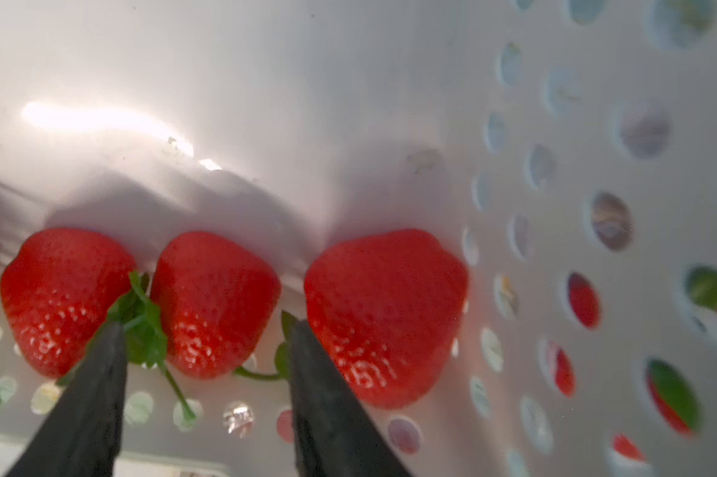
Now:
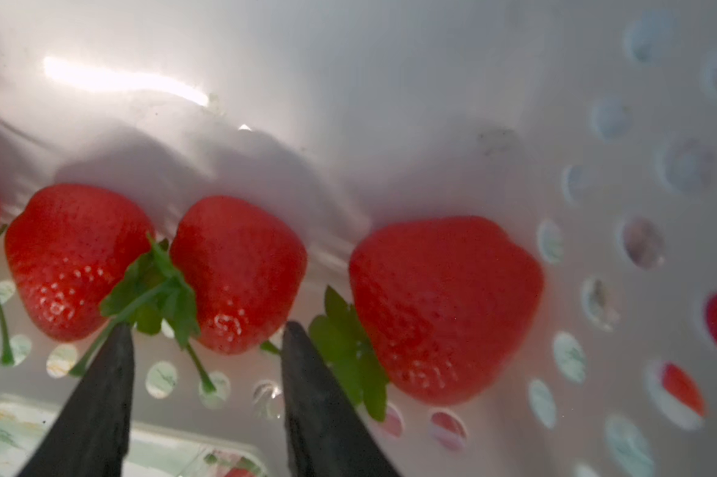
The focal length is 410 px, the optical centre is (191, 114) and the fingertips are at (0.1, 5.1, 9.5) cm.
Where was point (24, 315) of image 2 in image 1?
[14, 355]
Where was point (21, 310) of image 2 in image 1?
[10, 351]
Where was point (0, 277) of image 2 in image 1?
out of view
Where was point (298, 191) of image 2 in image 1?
[262, 220]
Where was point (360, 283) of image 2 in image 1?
[309, 296]
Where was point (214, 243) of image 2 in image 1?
[190, 275]
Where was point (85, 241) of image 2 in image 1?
[68, 283]
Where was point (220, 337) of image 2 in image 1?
[195, 363]
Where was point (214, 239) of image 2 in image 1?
[190, 271]
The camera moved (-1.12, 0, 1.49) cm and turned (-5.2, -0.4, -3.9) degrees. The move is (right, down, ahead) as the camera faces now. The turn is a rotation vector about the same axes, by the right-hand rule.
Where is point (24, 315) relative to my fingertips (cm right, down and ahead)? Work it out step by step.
Match in image 1: (14, 355)
Lens distortion: small, but non-square pixels can throw off triangulation
Depth by eye ≈ 12.7 cm
Right of the camera ≈ -5.2 cm
Down from the camera ≈ 5.8 cm
Offset = (right, down, depth) − fingertips = (-5.2, 5.8, 12.7) − (0.1, 5.1, 9.5) = (-5.3, 0.7, 3.2) cm
If I closed now, would that point be between the fingertips? no
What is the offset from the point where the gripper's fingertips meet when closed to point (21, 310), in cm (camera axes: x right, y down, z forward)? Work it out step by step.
Match in image 1: (10, 351)
Lens distortion: small, but non-square pixels can throw off triangulation
Depth by eye ≈ 12.9 cm
Right of the camera ≈ -5.4 cm
Down from the camera ≈ 5.8 cm
Offset = (right, down, depth) − fingertips = (-5.4, 5.8, 12.9) − (0.1, 5.1, 9.5) = (-5.5, 0.7, 3.4) cm
If I closed now, would that point be between the fingertips? no
